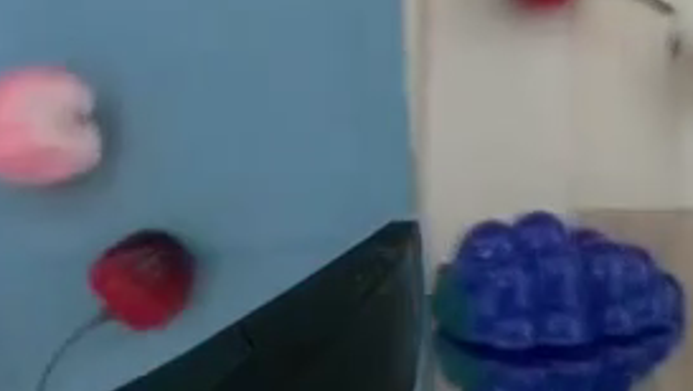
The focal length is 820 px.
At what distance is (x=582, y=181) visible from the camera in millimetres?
227

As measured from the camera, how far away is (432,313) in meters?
0.20

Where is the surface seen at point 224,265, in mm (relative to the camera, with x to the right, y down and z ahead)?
(-31, 18, 233)

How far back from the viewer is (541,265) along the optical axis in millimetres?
185

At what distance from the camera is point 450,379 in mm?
197

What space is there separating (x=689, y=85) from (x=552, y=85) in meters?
0.04

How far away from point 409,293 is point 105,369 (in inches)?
6.08

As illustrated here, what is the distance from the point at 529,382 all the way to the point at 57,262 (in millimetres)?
130

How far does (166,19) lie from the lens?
25.0 centimetres

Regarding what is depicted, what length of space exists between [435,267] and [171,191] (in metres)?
0.07

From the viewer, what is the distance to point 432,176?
232 mm

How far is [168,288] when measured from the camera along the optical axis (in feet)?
0.72

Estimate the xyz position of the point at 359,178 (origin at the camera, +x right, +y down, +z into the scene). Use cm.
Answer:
(0.4, -0.5, 23.4)

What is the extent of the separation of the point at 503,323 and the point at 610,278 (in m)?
0.03

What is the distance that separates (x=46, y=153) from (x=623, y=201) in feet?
0.50

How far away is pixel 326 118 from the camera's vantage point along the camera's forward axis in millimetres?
238

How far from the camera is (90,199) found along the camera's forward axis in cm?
24.1

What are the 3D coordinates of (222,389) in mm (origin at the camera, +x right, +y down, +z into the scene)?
(-9, 15, 68)
